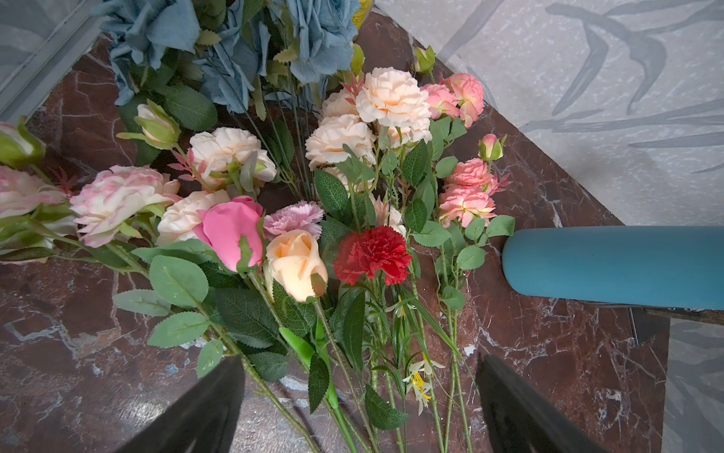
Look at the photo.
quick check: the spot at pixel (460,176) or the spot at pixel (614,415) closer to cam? spot at pixel (460,176)
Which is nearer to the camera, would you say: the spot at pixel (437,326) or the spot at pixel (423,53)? spot at pixel (437,326)
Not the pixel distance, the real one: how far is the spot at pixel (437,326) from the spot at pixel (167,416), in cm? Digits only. 29.1
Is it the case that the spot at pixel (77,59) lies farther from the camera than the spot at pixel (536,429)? yes
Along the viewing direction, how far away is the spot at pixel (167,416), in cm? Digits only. 6.6
